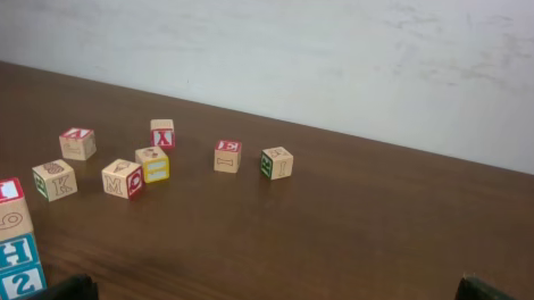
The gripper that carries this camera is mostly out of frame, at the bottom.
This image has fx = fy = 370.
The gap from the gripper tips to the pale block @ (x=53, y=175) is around 367 mm.
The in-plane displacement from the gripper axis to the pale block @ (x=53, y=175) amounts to 231 mm left and 103 mm down.
